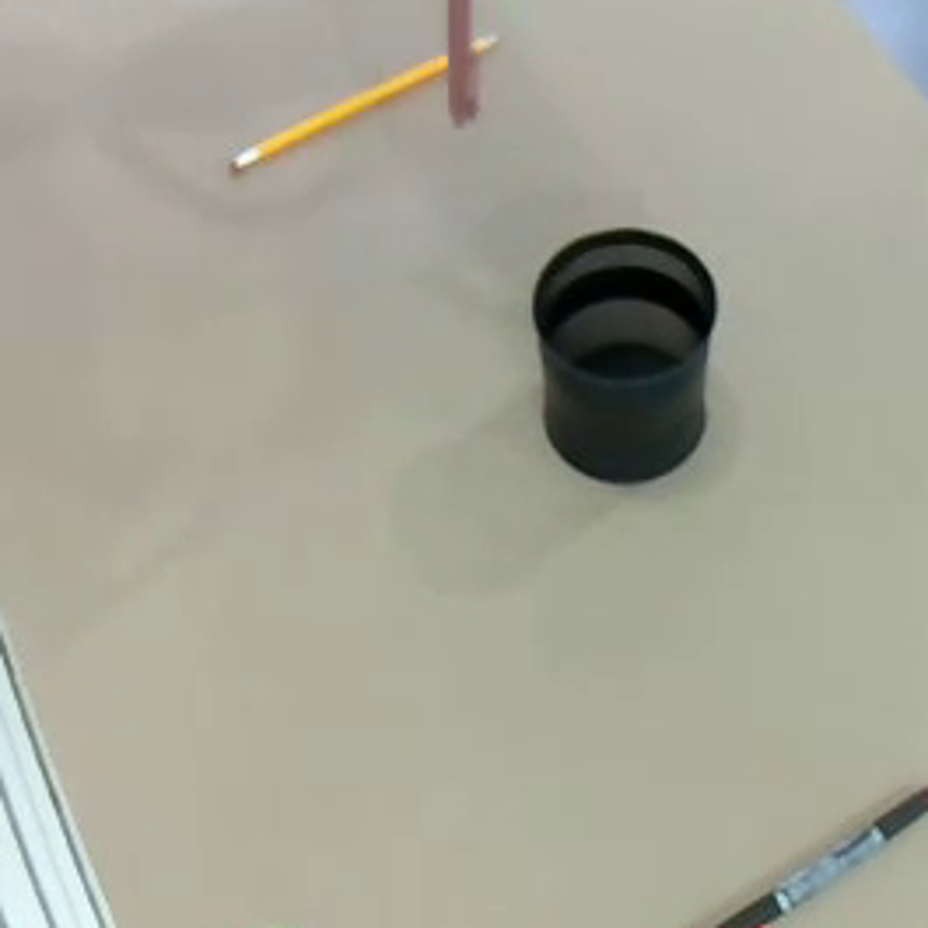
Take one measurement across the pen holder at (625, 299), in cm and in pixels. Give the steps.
Real size ≈ 12.0 cm
Edges: (625, 232), (625, 481)
Size in the image = 481 - 232 = 249 px
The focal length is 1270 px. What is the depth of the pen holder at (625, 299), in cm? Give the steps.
Distance = focal length × real size / size in the image = 1270 × 12.0 / 249 = 61.2 cm
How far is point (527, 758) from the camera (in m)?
0.576
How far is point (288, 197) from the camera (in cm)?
69.4
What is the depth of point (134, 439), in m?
0.635
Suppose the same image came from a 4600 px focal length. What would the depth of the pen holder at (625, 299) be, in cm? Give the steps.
Distance = focal length × real size / size in the image = 4600 × 12.0 / 249 = 221.7 cm
